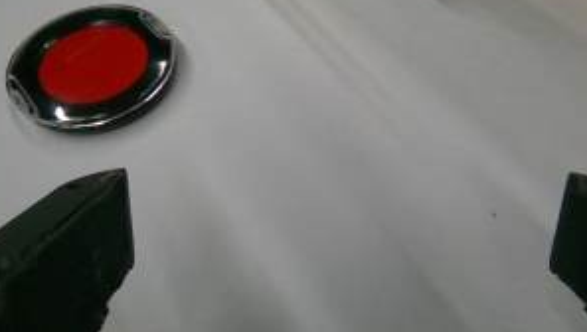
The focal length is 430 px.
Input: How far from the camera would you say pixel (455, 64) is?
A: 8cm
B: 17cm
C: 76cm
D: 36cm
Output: B
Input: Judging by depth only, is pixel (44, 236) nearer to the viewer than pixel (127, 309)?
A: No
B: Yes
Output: B
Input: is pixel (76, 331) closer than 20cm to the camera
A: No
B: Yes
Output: B
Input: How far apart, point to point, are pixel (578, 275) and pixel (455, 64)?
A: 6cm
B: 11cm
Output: B
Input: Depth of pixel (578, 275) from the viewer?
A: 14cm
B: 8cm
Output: B
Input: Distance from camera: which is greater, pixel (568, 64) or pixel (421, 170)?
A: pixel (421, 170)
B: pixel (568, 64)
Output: B
